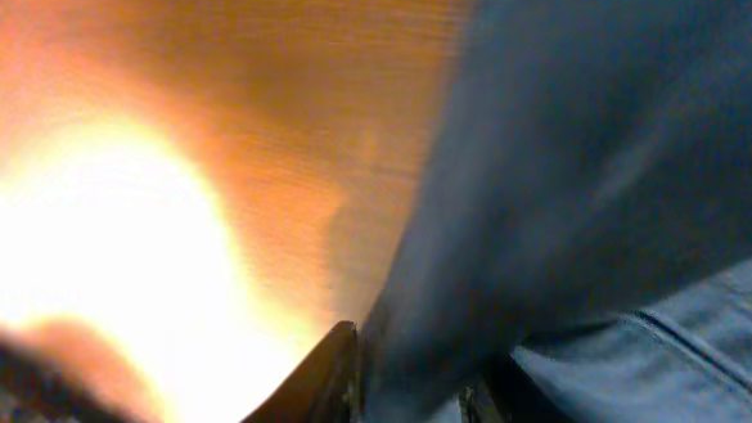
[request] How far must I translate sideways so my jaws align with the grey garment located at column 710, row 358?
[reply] Right: 0.070 m.
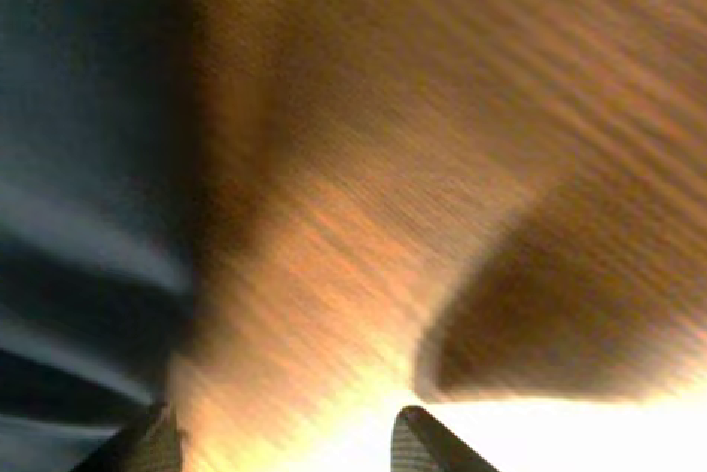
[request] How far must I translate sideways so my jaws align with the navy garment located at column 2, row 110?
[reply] Left: 0.064 m.
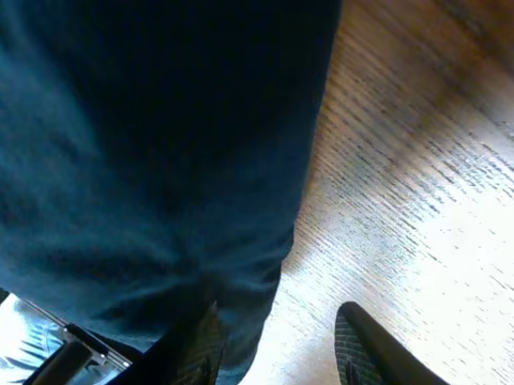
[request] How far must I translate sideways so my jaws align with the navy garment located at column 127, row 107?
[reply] Left: 0.038 m.
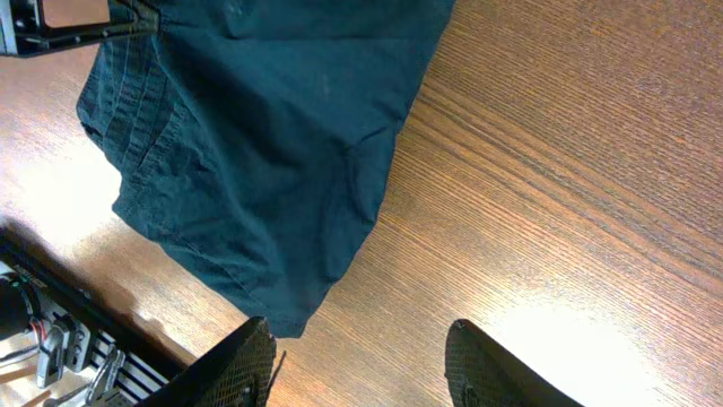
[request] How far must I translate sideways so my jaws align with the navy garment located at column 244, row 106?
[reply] Left: 0.086 m.
